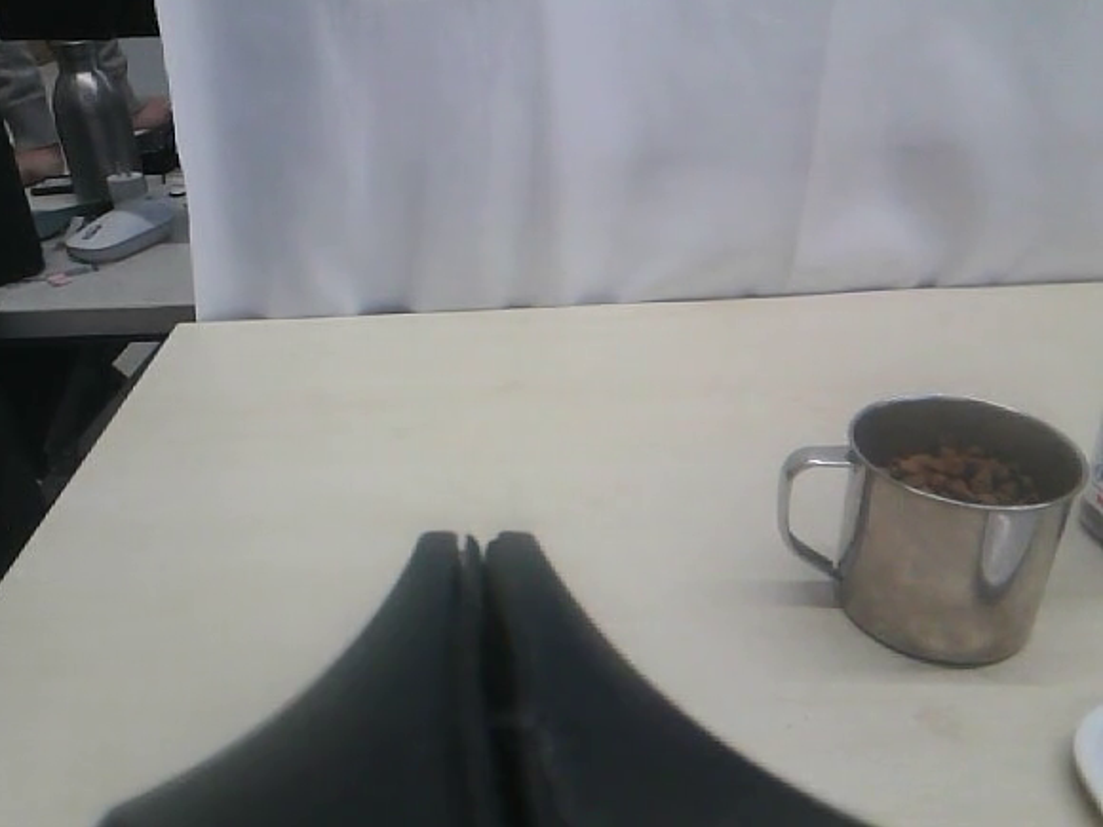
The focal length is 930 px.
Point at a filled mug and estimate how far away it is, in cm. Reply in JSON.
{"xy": [951, 531], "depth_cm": 34.1}
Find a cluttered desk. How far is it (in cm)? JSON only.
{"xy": [96, 274], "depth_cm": 86.7}
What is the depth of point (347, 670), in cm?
8.1
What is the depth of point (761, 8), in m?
0.591
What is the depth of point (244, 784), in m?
0.060
